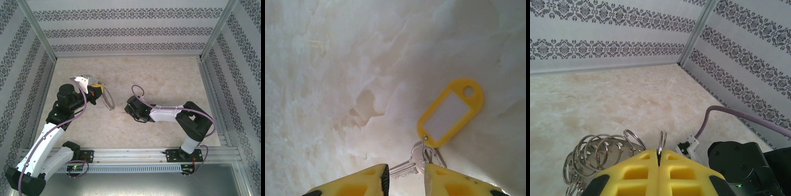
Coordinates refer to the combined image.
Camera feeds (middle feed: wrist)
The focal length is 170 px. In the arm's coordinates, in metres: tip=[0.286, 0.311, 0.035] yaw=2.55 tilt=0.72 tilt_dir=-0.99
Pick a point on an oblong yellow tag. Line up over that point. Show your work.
Oblong yellow tag: at (451, 112)
Where the gripper would land: (431, 154)
Gap right in the picture ≈ 0.012 m
Gap up in the picture ≈ 0.030 m
Picture right, in the arm's axes = (cos(yaw), sin(yaw)) = (cos(2.55), sin(2.55)) = (-0.830, 0.558)
Picture up, in the arm's axes = (-sin(yaw), cos(yaw)) = (-0.558, -0.830)
Move = gap right * picture right + gap up * picture up = 0.012 * (-0.830, 0.558) + 0.030 * (-0.558, -0.830) = (-0.027, -0.018) m
New position = tip + move = (0.286, 0.311) + (-0.027, -0.018) = (0.259, 0.293) m
Distance to move = sqrt((-0.027)^2 + (-0.018)^2) = 0.032 m
Lined up already (within 0.02 m)? 0.032 >= 0.02, so no
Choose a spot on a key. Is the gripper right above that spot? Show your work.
Key: at (413, 163)
Where the gripper would land: (431, 154)
Gap right in the picture ≈ -0.014 m
Gap up in the picture ≈ -0.011 m
Picture right, in the arm's axes = (cos(yaw), sin(yaw)) = (cos(2.55), sin(2.55)) = (-0.830, 0.558)
Picture up, in the arm's axes = (-sin(yaw), cos(yaw)) = (-0.558, -0.830)
Move = gap right * picture right + gap up * picture up = -0.014 * (-0.830, 0.558) + (-0.011) * (-0.558, -0.830) = (0.018, 0.001) m
New position = tip + move = (0.286, 0.311) + (0.018, 0.001) = (0.304, 0.312) m
Distance to move = sqrt(0.018^2 + 0.001^2) = 0.018 m
Lined up (within 0.02 m)? 0.018 < 0.02, so yes
